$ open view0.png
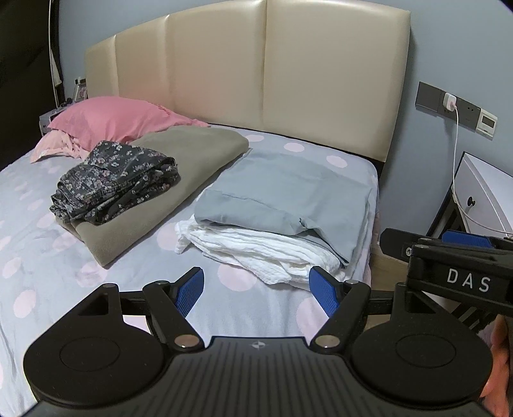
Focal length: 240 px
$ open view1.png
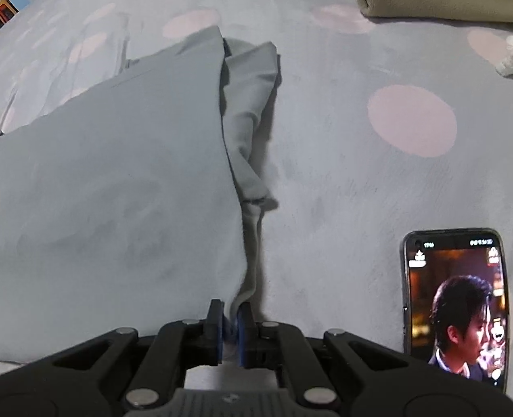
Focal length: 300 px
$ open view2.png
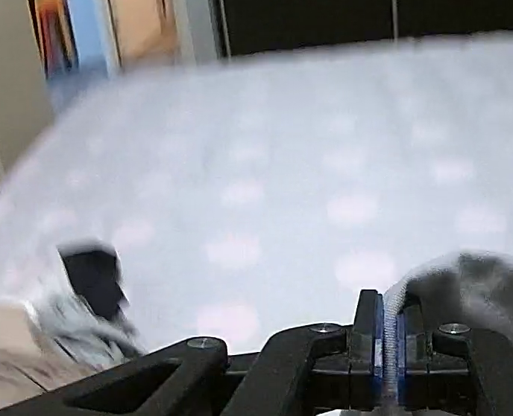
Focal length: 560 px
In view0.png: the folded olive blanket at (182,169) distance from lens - 519 mm.
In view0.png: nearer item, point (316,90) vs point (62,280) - Point (62,280).
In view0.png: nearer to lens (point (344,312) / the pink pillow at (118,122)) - Point (344,312).
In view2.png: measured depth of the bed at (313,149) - 969 mm.
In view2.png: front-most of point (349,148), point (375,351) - Point (375,351).
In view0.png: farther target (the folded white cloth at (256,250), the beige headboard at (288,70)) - The beige headboard.
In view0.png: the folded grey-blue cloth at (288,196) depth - 412 mm.
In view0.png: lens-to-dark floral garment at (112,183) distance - 387 mm.
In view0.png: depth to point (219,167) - 583 mm.
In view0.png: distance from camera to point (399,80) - 594 mm.
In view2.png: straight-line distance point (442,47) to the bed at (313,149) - 665 mm.
